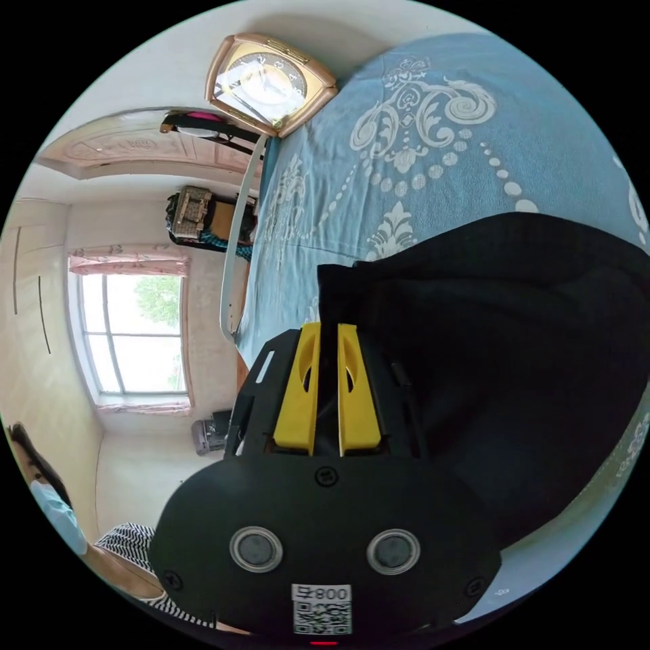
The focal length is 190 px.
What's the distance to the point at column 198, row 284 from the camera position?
~11.0 feet

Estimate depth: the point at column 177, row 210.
~6.3 feet

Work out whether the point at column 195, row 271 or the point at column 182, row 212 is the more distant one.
the point at column 195, row 271

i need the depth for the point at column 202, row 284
~11.3 feet

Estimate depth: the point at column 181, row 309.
~10.7 feet

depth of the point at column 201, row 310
~11.6 feet

